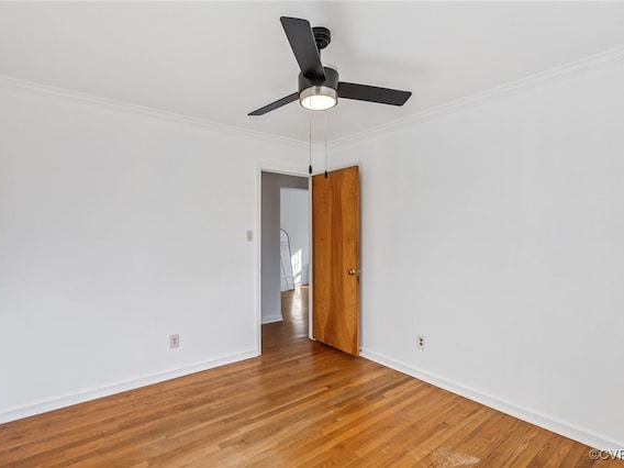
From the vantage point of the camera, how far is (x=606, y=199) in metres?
2.09

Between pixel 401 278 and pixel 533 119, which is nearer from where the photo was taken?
pixel 533 119

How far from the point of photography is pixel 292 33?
1.41 m

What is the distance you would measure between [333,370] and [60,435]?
84.4 inches

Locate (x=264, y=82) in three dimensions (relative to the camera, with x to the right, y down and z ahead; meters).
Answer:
(-0.35, -1.09, 2.44)

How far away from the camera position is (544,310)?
2.36 metres

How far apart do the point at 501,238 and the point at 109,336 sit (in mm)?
3191

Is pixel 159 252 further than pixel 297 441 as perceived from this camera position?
Yes

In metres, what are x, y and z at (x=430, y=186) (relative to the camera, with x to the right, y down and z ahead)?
(1.05, -0.43, 3.05)

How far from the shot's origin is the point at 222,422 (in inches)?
93.5

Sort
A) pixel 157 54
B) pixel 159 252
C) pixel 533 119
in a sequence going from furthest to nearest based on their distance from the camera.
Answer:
1. pixel 159 252
2. pixel 533 119
3. pixel 157 54

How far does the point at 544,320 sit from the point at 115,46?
10.6 feet

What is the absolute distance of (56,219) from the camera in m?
2.53

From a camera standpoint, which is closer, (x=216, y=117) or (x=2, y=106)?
(x=2, y=106)

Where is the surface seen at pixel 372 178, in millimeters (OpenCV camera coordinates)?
(634, -579, 3568)

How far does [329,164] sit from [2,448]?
3630mm

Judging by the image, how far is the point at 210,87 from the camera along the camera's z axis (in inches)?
98.6

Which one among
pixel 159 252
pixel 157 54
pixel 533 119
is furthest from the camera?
pixel 159 252

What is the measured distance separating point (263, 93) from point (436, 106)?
1440 mm

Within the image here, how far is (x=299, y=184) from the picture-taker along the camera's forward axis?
5708 millimetres

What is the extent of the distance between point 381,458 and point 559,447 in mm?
1125

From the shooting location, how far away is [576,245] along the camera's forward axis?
221 centimetres

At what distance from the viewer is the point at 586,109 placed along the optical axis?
218 cm
